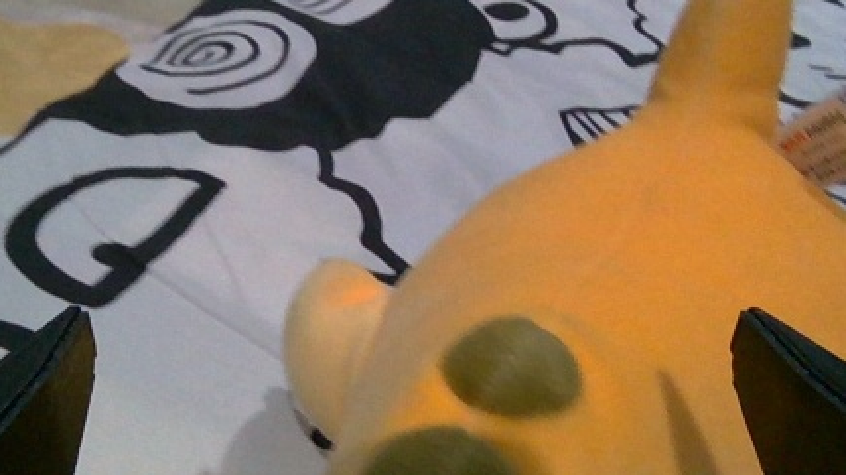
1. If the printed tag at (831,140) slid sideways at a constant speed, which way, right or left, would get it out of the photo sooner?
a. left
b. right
b.
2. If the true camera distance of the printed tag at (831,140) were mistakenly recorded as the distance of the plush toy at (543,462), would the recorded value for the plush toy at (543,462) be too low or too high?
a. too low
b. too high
b.
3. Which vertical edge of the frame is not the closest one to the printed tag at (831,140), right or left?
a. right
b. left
b.
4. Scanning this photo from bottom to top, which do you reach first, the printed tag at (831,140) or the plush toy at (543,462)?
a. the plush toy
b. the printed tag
a.
